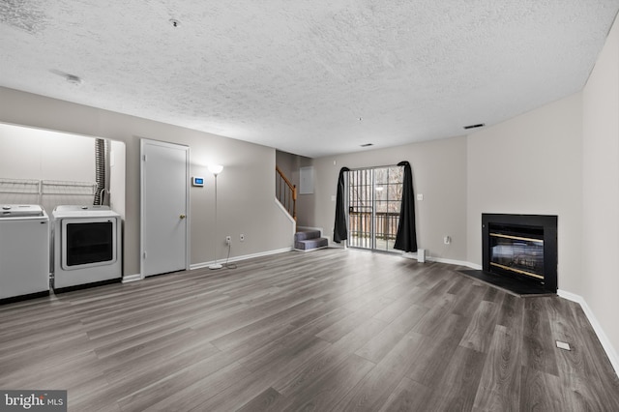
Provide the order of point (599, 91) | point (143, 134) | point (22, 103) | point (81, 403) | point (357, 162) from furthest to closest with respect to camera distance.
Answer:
point (357, 162) > point (143, 134) > point (22, 103) > point (599, 91) > point (81, 403)

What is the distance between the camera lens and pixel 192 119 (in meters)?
4.20

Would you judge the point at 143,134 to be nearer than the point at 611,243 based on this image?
No

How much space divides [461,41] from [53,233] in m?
5.34

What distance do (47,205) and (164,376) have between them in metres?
4.03

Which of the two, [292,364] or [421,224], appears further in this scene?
[421,224]

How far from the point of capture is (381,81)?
289cm

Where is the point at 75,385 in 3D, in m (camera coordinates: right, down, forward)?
(-1.51, 1.16, 1.64)

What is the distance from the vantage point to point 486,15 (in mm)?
1873

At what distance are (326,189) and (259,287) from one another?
429 centimetres

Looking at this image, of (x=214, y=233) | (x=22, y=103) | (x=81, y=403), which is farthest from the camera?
(x=214, y=233)

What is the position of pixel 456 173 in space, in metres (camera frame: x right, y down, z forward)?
(2.99, -0.66, 5.16)

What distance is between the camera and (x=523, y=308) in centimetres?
299

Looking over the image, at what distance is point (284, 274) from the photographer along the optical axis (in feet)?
14.3

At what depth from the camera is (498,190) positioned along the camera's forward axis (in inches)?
172

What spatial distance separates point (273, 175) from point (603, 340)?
5.65m

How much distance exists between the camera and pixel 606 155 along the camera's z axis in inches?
89.1

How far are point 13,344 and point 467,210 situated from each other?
641 cm

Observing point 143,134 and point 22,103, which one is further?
point 143,134

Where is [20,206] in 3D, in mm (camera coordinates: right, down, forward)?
(-3804, 6, 3352)

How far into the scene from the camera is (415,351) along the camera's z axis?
6.74ft

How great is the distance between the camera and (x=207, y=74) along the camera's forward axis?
277 centimetres

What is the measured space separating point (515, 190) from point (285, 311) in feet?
13.2
